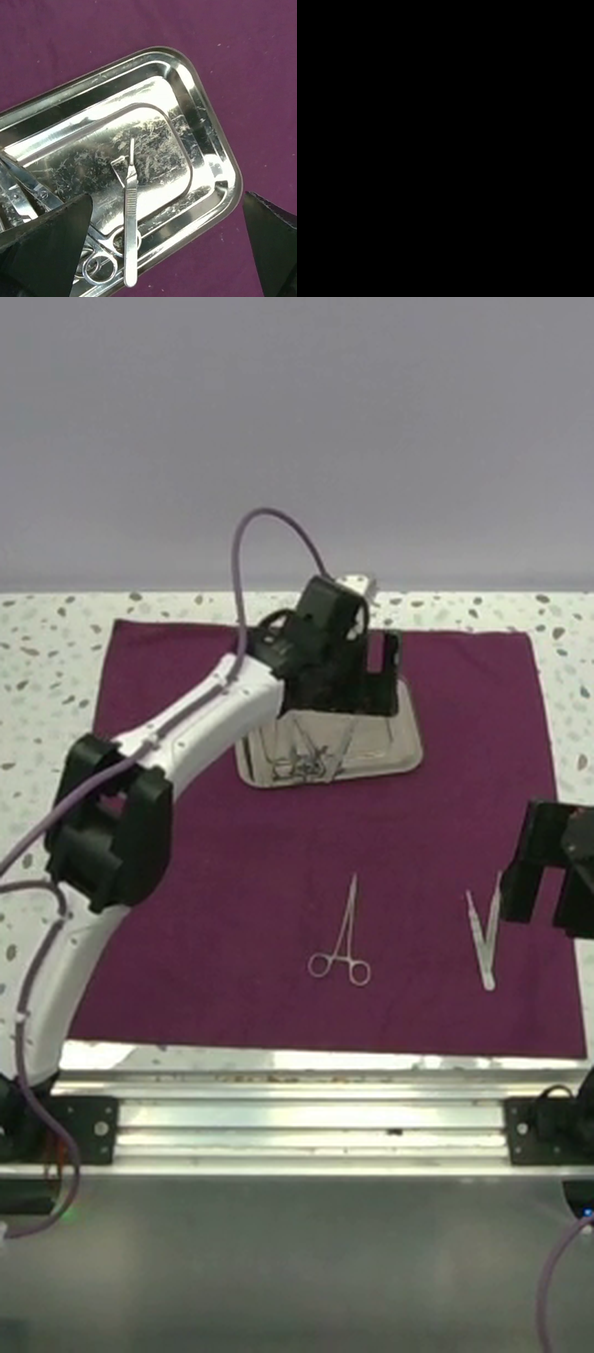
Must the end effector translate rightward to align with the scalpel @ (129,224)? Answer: No
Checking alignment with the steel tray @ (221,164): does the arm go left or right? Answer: Right
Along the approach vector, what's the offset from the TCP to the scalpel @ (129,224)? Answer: About 21 millimeters
